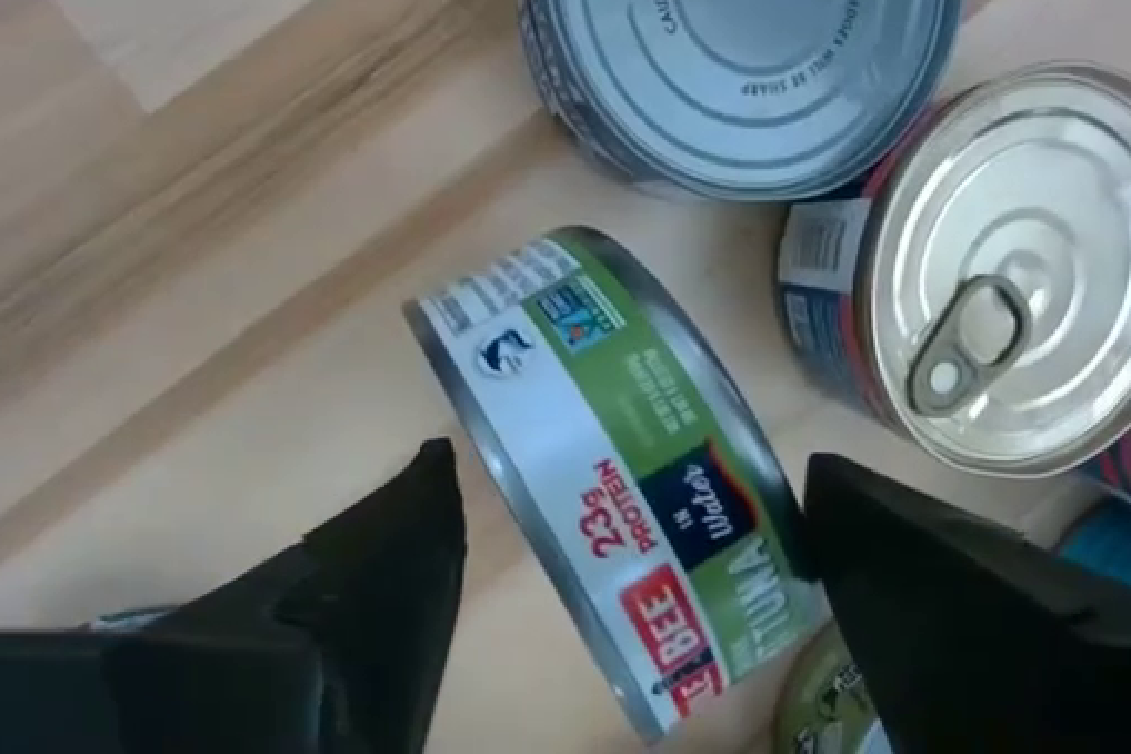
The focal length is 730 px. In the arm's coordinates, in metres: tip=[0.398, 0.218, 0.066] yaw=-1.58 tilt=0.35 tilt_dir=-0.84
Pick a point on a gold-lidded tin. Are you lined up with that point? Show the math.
Gold-lidded tin: pixel (1027, 243)
Where the gripper would land: (640, 483)
Error right in the picture: about 0.094 m
Error up in the picture: about 0.039 m
Picture right, in the arm's axes = (cos(yaw), sin(yaw)) = (cos(-1.58), sin(-1.58)) = (-0.009, -1.000)
Picture up, in the arm's axes = (-sin(yaw), cos(yaw)) = (1.000, -0.009)
Move = error right * picture right + error up * picture up = 0.094 * (-0.009, -1.000) + 0.039 * (1.000, -0.009) = (0.038, -0.094) m
New position = tip + move = (0.398, 0.218) + (0.038, -0.094) = (0.436, 0.124) m
Distance to move = sqrt(0.038^2 + (-0.094)^2) = 0.101 m
Lined up (within 0.02 m)? 0.101 >= 0.02, so no
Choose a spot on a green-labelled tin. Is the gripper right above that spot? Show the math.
Green-labelled tin: pixel (596, 454)
Where the gripper would land: (640, 483)
Error right in the picture: about -0.012 m
Error up in the picture: about 0.010 m
Picture right, in the arm's axes = (cos(yaw), sin(yaw)) = (cos(-1.58), sin(-1.58)) = (-0.009, -1.000)
Picture up, in the arm's axes = (-sin(yaw), cos(yaw)) = (1.000, -0.009)
Move = error right * picture right + error up * picture up = -0.012 * (-0.009, -1.000) + 0.010 * (1.000, -0.009) = (0.010, 0.012) m
New position = tip + move = (0.398, 0.218) + (0.010, 0.012) = (0.408, 0.230) m
Distance to move = sqrt(0.010^2 + 0.012^2) = 0.016 m
Lined up (within 0.02 m)? 0.016 < 0.02, so yes
